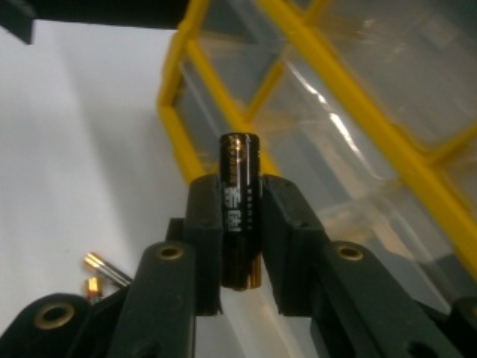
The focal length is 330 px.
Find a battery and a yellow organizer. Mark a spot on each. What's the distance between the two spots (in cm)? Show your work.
Battery: pixel (239, 152), depth ≈ 11.1 cm
Yellow organizer: pixel (373, 87), depth ≈ 19.2 cm
Difference across the image ≈ 9.9 cm
Depth difference = 19.2 - 11.1 = 8.1 cm
Total distance = √(difference across the image² + depth difference²) = √(9.9² + 8.1²) = 12.8 cm
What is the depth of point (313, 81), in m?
0.217
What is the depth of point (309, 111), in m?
0.235
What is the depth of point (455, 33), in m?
0.158
